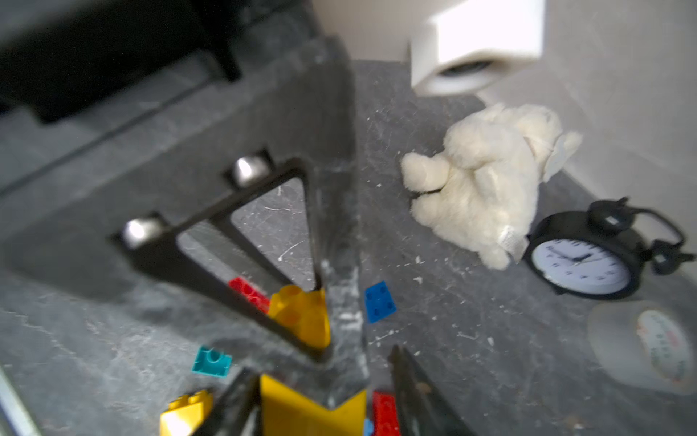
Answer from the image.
To line up with the small blue studded plastic brick at (381, 307), the gripper should sidestep right.
With respect to the fingertips, the yellow lego brick at (291, 415) shows up on the left side of the frame.
the yellow lego brick at (291, 415) is the destination; in depth from the camera, the small blue studded plastic brick at (381, 307) goes closer
